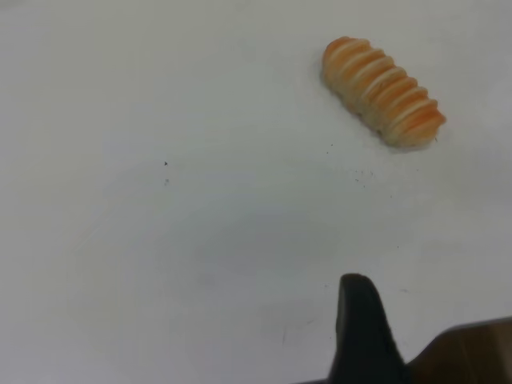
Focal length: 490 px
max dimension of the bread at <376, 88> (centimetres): 14.5
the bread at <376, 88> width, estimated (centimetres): 6.0
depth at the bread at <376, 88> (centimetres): 47.7
